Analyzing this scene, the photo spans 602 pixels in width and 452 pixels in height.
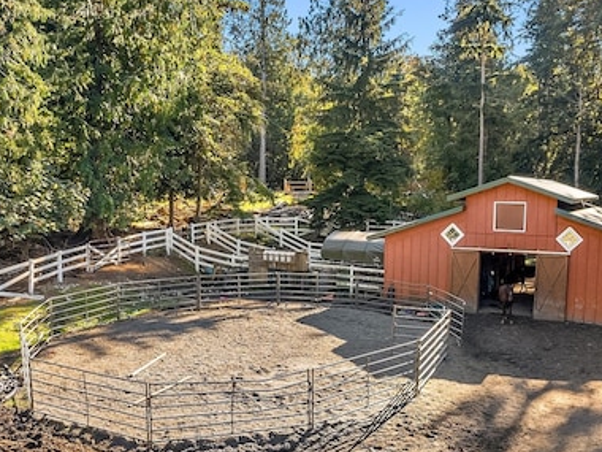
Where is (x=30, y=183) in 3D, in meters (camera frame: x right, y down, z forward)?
(-8.89, -1.39, 20.90)

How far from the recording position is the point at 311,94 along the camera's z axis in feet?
165

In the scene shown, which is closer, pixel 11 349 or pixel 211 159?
pixel 11 349

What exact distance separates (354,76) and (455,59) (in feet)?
20.5

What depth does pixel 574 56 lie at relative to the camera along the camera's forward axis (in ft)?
116

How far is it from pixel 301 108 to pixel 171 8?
22.1 meters

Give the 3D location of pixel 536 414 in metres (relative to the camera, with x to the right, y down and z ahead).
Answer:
(4.24, 3.40, 11.11)

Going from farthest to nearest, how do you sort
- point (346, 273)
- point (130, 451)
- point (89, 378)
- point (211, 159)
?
point (211, 159)
point (346, 273)
point (89, 378)
point (130, 451)

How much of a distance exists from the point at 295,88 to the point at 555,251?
127ft

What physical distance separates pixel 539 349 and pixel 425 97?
2291 cm

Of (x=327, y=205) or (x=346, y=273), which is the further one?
(x=327, y=205)

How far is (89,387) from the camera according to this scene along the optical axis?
11.7 m

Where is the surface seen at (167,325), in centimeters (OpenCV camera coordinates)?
(-358, 268, 1674)

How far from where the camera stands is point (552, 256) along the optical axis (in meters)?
18.0

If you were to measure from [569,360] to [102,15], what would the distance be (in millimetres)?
20530

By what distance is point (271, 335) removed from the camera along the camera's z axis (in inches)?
625

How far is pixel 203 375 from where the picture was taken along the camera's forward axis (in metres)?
12.5

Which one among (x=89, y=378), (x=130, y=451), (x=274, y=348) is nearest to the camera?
(x=130, y=451)

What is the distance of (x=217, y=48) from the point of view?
1372 inches

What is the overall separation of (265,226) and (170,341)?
16427 millimetres

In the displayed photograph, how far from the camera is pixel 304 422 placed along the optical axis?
10.3 meters

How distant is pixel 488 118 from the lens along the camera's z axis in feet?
111

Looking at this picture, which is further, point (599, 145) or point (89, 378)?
point (599, 145)
